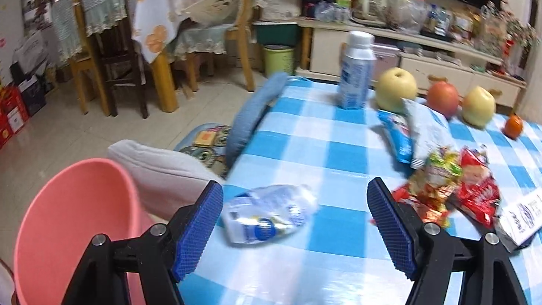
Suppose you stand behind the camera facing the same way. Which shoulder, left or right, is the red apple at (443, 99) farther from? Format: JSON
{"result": "left"}

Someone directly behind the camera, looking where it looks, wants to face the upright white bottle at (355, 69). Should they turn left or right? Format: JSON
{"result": "right"}

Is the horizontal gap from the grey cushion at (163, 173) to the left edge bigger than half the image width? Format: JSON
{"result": "no"}

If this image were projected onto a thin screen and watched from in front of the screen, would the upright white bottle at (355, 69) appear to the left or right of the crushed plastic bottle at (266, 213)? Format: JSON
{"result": "right"}

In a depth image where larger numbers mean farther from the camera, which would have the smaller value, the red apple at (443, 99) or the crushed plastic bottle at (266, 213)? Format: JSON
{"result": "the crushed plastic bottle"}

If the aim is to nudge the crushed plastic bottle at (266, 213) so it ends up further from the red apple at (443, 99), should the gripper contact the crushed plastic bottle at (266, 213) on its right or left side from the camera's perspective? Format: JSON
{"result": "right"}

